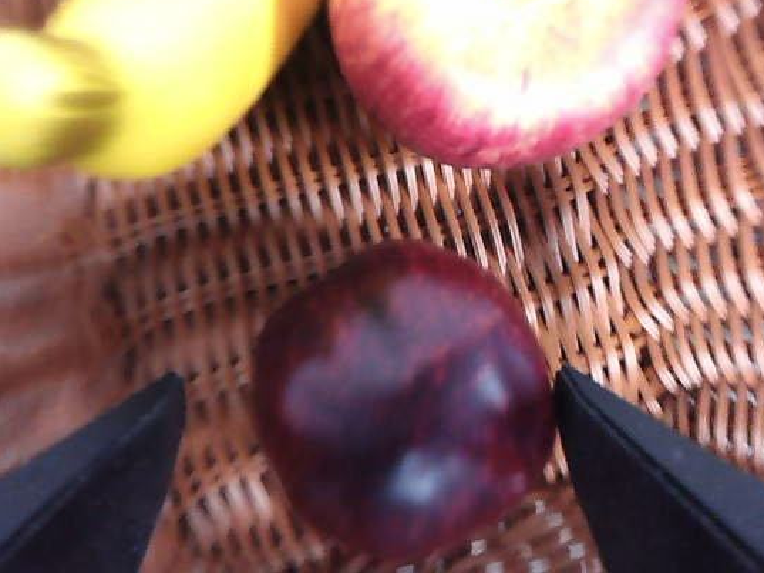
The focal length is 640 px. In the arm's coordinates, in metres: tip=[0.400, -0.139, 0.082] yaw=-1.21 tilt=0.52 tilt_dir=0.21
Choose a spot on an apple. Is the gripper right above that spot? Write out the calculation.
Apple: pixel (512, 20)
Where the gripper would land: (377, 387)
Error right in the picture ≈ 0.022 m
Error up in the picture ≈ 0.064 m
Picture right, in the arm's axes = (cos(yaw), sin(yaw)) = (cos(-1.21), sin(-1.21)) = (0.353, -0.936)
Picture up, in the arm's axes = (-sin(yaw), cos(yaw)) = (0.936, 0.353)
Move = error right × picture right + error up × picture up = 0.022 × (0.353, -0.936) + 0.064 × (0.936, 0.353) = (0.068, 0.002) m
Target = tip + move = (0.400, -0.139) + (0.068, 0.002) = (0.468, -0.137) m
Distance to move = √(0.068² + 0.002²) = 0.068 m
Lined up (within 0.02 m)? 0.068 ≥ 0.02, so no
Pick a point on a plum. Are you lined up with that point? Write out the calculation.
Plum: pixel (404, 400)
Where the gripper would land: (377, 387)
Error right in the picture ≈ 0.003 m
Error up in the picture ≈ -0.001 m
Picture right, in the arm's axes = (cos(yaw), sin(yaw)) = (cos(-1.21), sin(-1.21)) = (0.353, -0.936)
Picture up, in the arm's axes = (-sin(yaw), cos(yaw)) = (0.936, 0.353)
Move = error right × picture right + error up × picture up = 0.003 × (0.353, -0.936) + (-0.001) × (0.936, 0.353) = (0.000, -0.003) m
Target = tip + move = (0.400, -0.139) + (0.000, -0.003) = (0.400, -0.142) m
Distance to move = √(0.000² + (-0.003)²) = 0.003 m
Lined up (within 0.02 m)? 0.003 < 0.02, so yes
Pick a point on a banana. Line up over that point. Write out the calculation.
Banana: pixel (133, 49)
Where the gripper would land: (377, 387)
Error right in the picture ≈ -0.041 m
Error up in the picture ≈ 0.054 m
Picture right, in the arm's axes = (cos(yaw), sin(yaw)) = (cos(-1.21), sin(-1.21)) = (0.353, -0.936)
Picture up, in the arm's axes = (-sin(yaw), cos(yaw)) = (0.936, 0.353)
Move = error right × picture right + error up × picture up = -0.041 × (0.353, -0.936) + 0.054 × (0.936, 0.353) = (0.036, 0.057) m
Target = tip + move = (0.400, -0.139) + (0.036, 0.057) = (0.436, -0.082) m
Distance to move = √(0.036² + 0.057²) = 0.067 m
Lined up before the move (within 0.02 m)? 0.067 ≥ 0.02, so no
